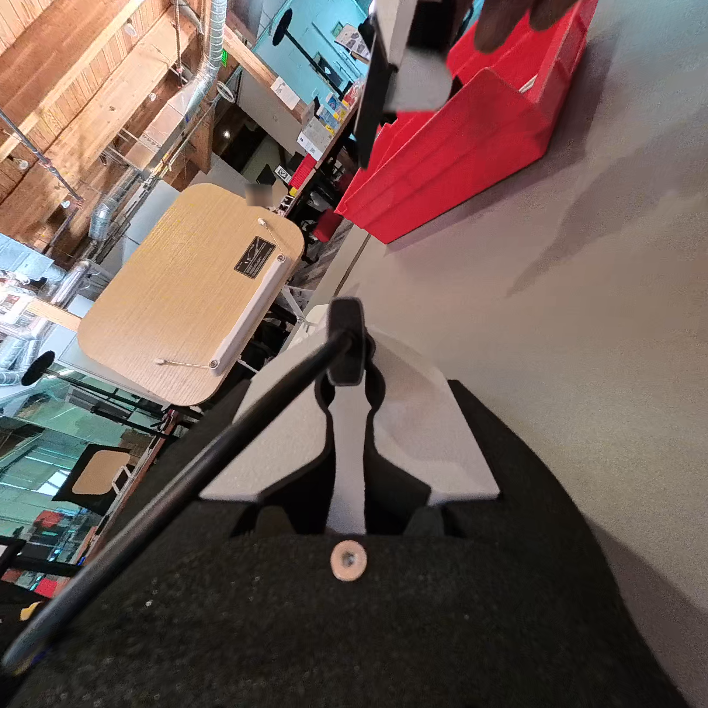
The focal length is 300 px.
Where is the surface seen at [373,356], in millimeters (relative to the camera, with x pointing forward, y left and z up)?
(105, -7, -1)

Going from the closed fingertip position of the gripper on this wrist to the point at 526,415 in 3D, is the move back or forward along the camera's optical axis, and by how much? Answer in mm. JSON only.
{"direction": "forward", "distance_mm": 34}

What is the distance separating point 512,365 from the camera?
0.20 m

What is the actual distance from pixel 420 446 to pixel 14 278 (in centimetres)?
532.6

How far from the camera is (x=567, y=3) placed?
0.17 m

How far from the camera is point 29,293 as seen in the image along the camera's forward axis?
3521 mm

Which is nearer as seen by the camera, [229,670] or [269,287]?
[229,670]

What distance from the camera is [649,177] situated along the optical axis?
0.634 ft

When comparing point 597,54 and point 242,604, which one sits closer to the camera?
point 242,604

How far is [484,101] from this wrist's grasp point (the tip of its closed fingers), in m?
0.27

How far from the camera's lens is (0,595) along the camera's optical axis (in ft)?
2.85

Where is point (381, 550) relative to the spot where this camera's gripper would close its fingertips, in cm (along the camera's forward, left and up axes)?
(-9.3, -0.6, -4.3)

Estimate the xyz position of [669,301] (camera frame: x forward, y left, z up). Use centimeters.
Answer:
(15.0, -16.0, 2.6)

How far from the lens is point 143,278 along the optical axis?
0.47 m

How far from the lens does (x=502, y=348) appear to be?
0.22 meters

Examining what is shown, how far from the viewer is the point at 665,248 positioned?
0.539 ft

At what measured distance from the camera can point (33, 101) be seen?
112.31 inches

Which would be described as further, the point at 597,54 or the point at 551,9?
the point at 597,54

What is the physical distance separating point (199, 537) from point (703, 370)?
0.20 m

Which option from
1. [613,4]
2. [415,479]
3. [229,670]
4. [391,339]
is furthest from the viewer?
[613,4]

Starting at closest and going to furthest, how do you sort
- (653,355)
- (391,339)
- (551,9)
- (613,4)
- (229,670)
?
(229,670) → (391,339) → (653,355) → (551,9) → (613,4)

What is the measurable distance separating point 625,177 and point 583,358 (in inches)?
5.72

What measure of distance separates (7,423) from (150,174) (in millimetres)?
4625

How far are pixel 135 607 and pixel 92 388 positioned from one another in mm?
4039

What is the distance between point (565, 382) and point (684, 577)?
9.1cm

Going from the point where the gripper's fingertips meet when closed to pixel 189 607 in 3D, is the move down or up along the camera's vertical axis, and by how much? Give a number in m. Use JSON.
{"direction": "down", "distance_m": 0.047}

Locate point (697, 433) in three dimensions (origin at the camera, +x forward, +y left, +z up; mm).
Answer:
(120, -139, -32)
